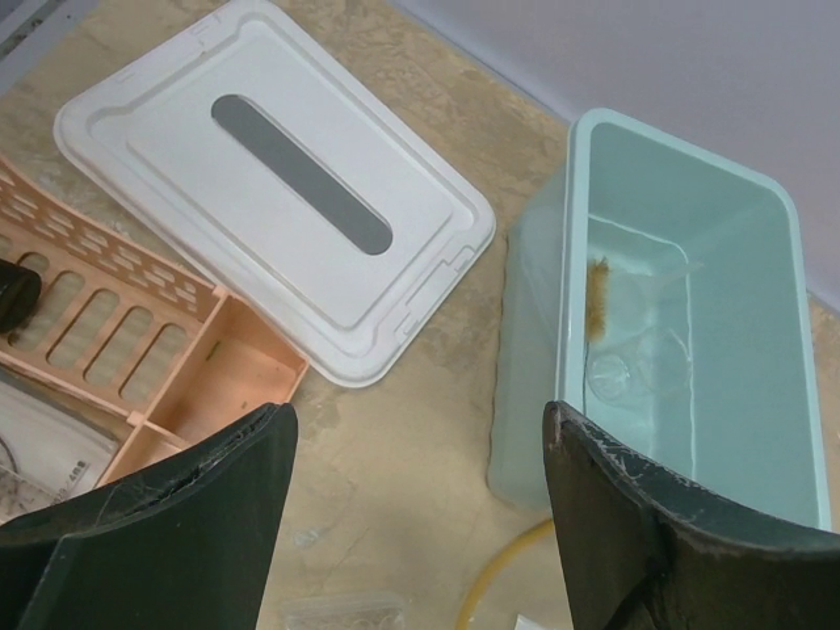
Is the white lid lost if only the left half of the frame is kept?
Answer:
No
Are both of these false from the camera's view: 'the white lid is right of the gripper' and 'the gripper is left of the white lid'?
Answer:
Yes
